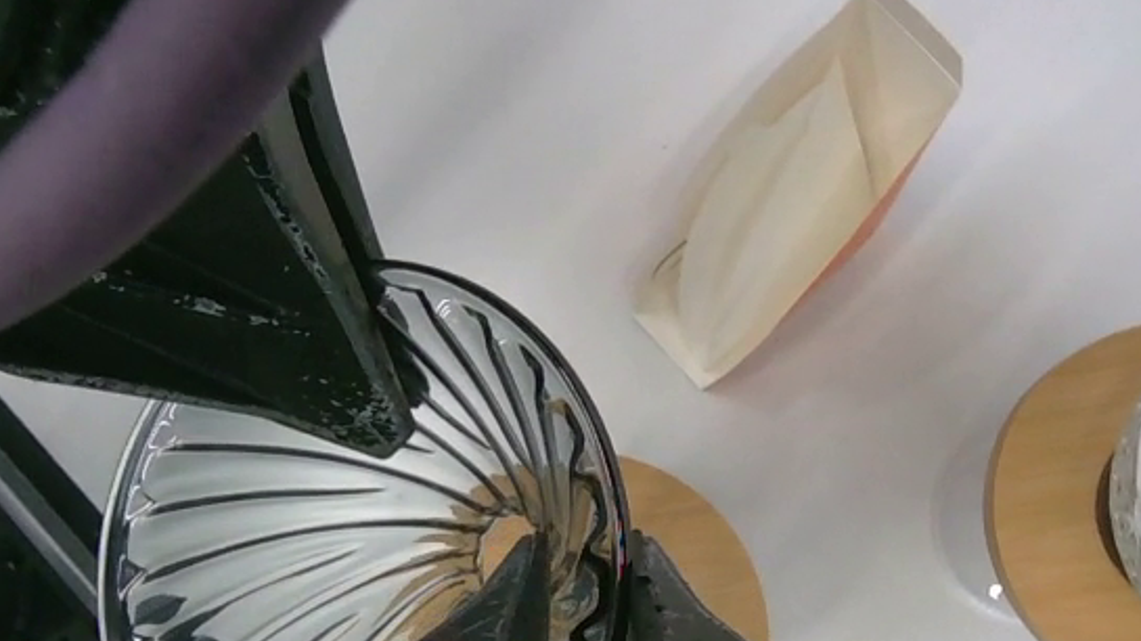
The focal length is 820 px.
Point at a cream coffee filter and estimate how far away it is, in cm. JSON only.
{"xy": [802, 183], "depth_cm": 32.0}
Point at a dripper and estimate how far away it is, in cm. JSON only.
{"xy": [319, 539], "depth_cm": 18.5}
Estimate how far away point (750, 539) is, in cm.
40.0
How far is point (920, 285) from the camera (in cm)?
40.5
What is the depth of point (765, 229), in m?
0.331
